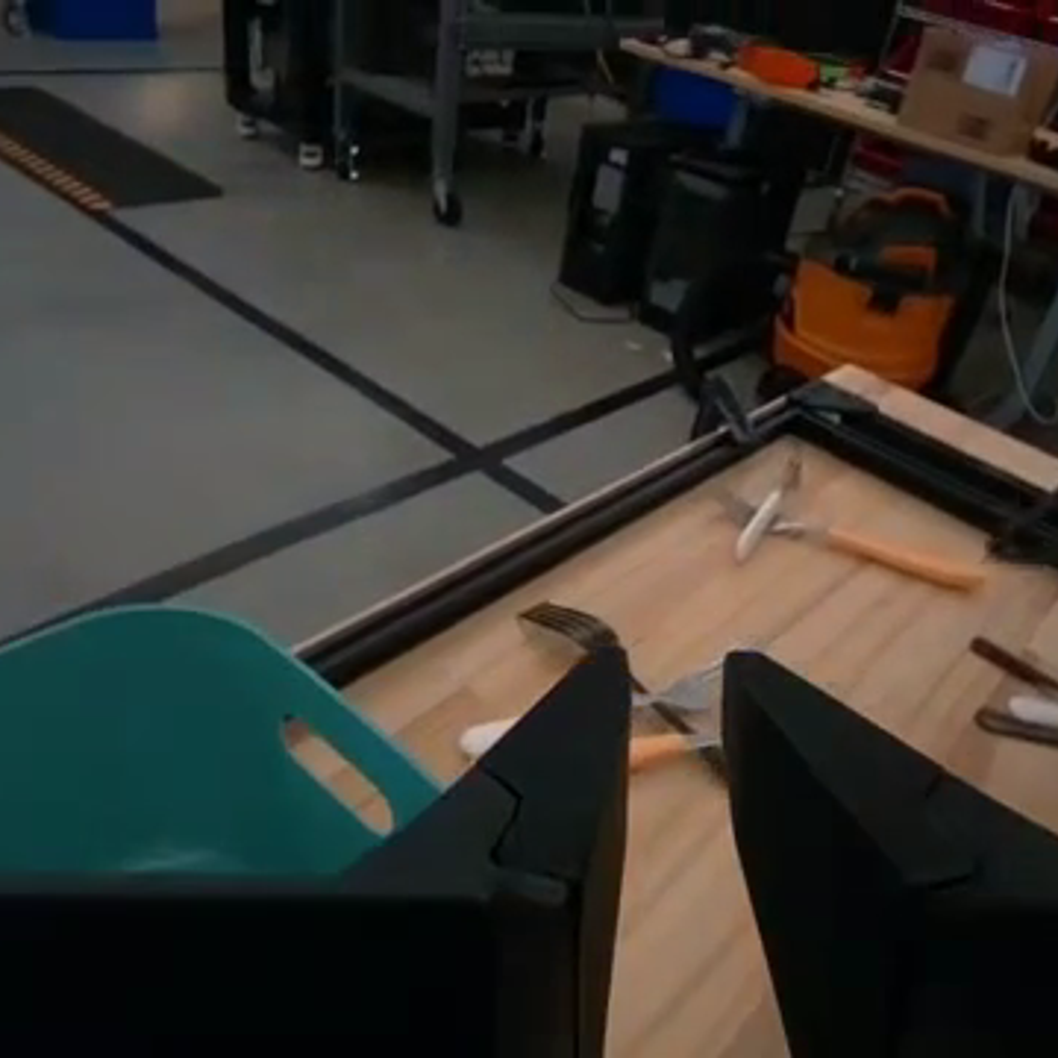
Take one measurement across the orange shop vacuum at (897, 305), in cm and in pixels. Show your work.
Physical size: about 47.4 cm
Edge pixels: (794, 274), (954, 322)
Size in pixels = sqrt((954 - 794)^2 + (322 - 274)^2) = 167 px
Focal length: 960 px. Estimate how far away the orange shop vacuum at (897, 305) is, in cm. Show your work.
Depth = focal length * physical size / size in pixels = 960 * 47.4 / 167 = 272.5 cm
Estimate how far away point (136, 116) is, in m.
4.11
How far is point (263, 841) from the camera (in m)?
0.37
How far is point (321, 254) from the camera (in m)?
3.23
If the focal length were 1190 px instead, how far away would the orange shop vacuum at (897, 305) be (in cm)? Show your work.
Depth = focal length * physical size / size in pixels = 1190 * 47.4 / 167 = 337.8 cm
